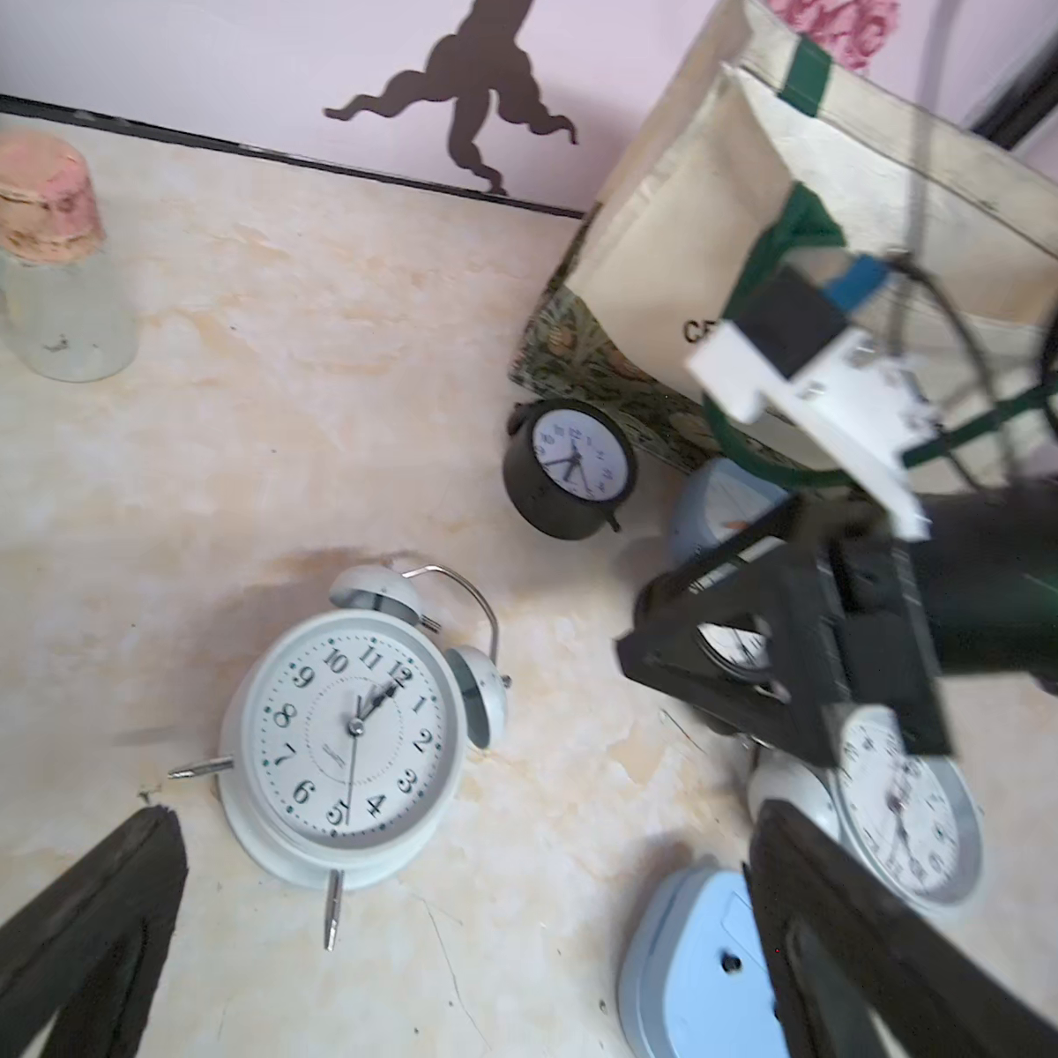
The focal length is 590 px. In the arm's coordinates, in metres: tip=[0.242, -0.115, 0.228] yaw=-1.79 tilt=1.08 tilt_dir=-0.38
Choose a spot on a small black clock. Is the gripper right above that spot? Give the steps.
Small black clock: pixel (569, 468)
Going straight down, the gripper lands at: (328, 895)
Error right in the image ≈ 0.134 m
Error up in the image ≈ 0.233 m
Image right, in the arm's axes = (cos(yaw), sin(yaw)) = (cos(-1.79), sin(-1.79)) = (-0.217, -0.976)
Image up, in the arm's axes = (-sin(yaw), cos(yaw)) = (0.976, -0.217)
Move = error right × image right + error up × image up = 0.134 × (-0.217, -0.976) + 0.233 × (0.976, -0.217) = (0.198, -0.181) m
Goal = tip + move = (0.242, -0.115) + (0.198, -0.181) = (0.440, -0.296) m
Distance to move = √(0.198² + (-0.181)²) = 0.268 m
Lined up (within 0.02 m)? 0.268 ≥ 0.02, so no
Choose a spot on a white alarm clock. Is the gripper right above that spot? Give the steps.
White alarm clock: pixel (358, 711)
Going straight down, the gripper lands at: (328, 895)
Error right in the image ≈ 0.004 m
Error up in the image ≈ 0.068 m
Image right, in the arm's axes = (cos(yaw), sin(yaw)) = (cos(-1.79), sin(-1.79)) = (-0.217, -0.976)
Image up, in the arm's axes = (-sin(yaw), cos(yaw)) = (0.976, -0.217)
Move = error right × image right + error up × image up = 0.004 × (-0.217, -0.976) + 0.068 × (0.976, -0.217) = (0.066, -0.019) m
Goal = tip + move = (0.242, -0.115) + (0.066, -0.019) = (0.308, -0.134) m
Distance to move = √(0.066² + (-0.019)²) = 0.069 m
Lined up (within 0.02 m)? 0.069 ≥ 0.02, so no
